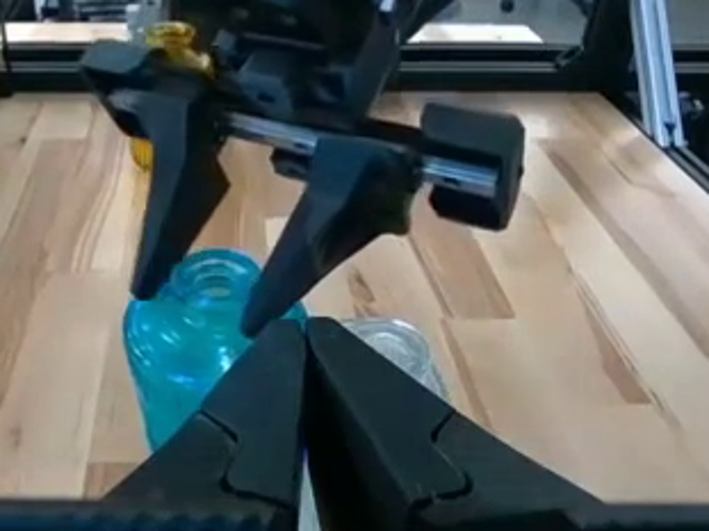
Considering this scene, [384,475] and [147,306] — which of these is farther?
[147,306]

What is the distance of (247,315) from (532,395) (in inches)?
6.88

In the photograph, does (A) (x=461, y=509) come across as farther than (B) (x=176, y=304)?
No

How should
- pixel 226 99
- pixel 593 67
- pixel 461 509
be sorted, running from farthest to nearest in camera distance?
pixel 593 67 > pixel 226 99 > pixel 461 509

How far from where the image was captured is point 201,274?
28.0 cm

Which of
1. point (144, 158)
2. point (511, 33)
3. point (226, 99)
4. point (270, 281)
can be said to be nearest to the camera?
point (270, 281)

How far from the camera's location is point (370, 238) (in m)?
0.293

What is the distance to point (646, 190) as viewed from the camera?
558 millimetres

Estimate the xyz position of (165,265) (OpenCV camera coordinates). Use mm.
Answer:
(-74, 0, 280)

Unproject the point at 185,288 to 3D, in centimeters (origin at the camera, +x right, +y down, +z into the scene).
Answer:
(-6.5, 0.9, 27.7)

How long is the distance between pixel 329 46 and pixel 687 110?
0.548 meters

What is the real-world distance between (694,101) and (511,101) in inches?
6.92

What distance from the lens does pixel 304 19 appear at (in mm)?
249

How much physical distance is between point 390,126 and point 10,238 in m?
0.279

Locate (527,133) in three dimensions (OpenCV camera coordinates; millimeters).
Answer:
(137, -107, 617)

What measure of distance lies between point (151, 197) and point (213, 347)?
0.064 meters

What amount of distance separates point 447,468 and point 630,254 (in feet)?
1.489

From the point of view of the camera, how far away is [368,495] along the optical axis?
73 millimetres

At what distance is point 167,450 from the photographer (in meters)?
0.066

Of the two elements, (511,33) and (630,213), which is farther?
(511,33)

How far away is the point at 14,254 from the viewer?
42.3 centimetres

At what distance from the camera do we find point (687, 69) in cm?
70.4

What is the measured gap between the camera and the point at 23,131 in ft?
1.791
